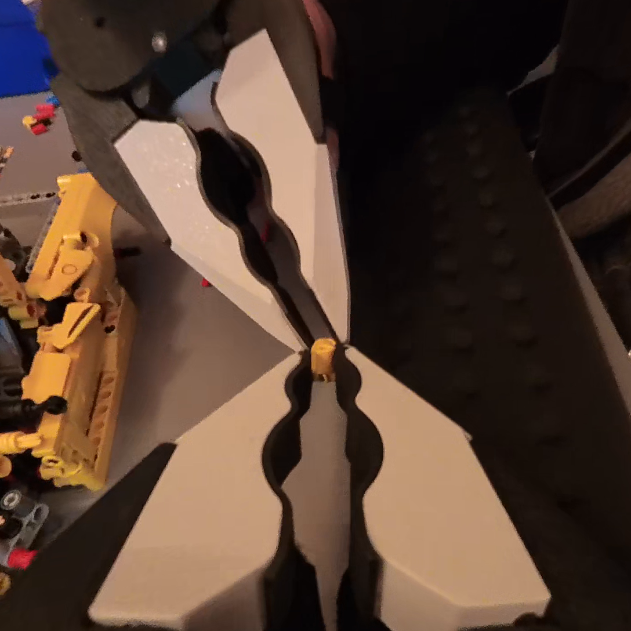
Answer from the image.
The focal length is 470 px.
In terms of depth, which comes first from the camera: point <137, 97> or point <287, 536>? Point <287, 536>
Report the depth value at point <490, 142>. 27.3 centimetres
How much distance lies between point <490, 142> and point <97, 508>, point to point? 26.8 centimetres
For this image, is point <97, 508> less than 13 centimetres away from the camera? Yep
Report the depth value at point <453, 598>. 5.9 centimetres
